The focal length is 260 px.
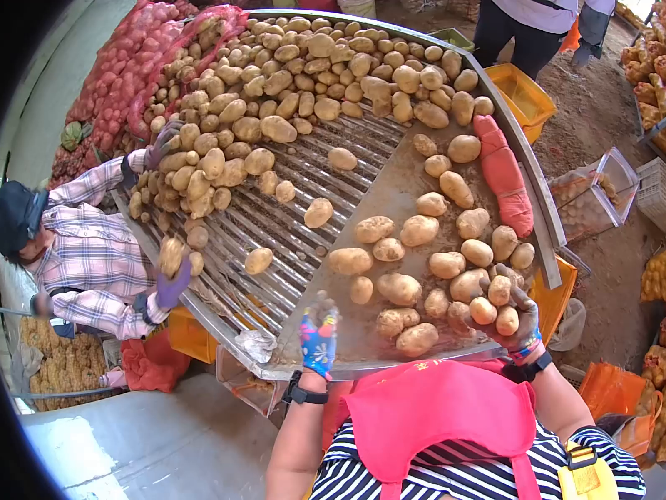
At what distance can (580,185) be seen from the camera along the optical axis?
2.026 feet

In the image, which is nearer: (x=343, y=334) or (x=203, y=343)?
(x=343, y=334)

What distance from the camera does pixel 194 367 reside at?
1.529 meters

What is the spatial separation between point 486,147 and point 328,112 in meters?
0.390

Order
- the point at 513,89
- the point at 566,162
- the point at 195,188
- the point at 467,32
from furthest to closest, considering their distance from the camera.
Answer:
the point at 467,32 → the point at 566,162 → the point at 513,89 → the point at 195,188

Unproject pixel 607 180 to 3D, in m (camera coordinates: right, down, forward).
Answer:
(1.196, -0.323, 0.598)

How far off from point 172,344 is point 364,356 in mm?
933

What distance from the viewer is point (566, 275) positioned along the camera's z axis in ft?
1.627

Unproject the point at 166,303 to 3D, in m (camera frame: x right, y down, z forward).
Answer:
(-0.409, 0.124, 0.515)

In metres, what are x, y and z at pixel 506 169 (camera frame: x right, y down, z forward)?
(0.358, -0.173, 0.428)

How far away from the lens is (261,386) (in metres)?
0.988

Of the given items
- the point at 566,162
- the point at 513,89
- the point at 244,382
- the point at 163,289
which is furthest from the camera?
the point at 566,162

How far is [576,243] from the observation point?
0.981 metres

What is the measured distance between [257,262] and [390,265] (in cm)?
29.8

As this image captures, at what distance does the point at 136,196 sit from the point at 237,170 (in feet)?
1.692

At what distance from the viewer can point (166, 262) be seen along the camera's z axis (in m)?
0.457

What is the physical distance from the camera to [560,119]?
106.7 centimetres

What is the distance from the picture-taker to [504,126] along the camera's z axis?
0.472 meters

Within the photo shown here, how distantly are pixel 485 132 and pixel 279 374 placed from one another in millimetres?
708

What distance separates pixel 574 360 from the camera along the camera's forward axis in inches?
35.69

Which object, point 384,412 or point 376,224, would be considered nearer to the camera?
point 384,412

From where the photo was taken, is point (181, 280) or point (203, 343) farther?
point (203, 343)

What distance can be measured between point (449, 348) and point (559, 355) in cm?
119.2
